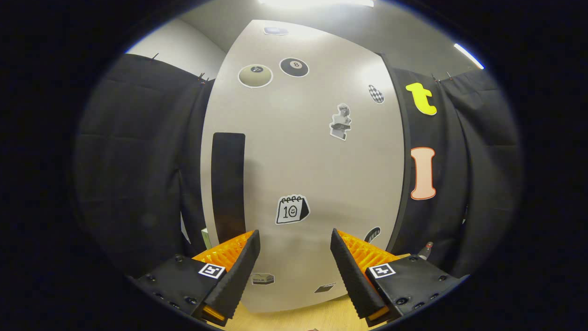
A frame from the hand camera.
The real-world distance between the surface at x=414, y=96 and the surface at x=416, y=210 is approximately 69.3 cm.
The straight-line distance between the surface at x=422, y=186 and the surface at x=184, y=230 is 147.3 cm.
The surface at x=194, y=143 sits 87.9 cm from the camera.
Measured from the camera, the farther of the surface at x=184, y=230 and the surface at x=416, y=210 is the surface at x=184, y=230.
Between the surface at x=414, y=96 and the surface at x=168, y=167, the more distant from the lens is the surface at x=168, y=167.
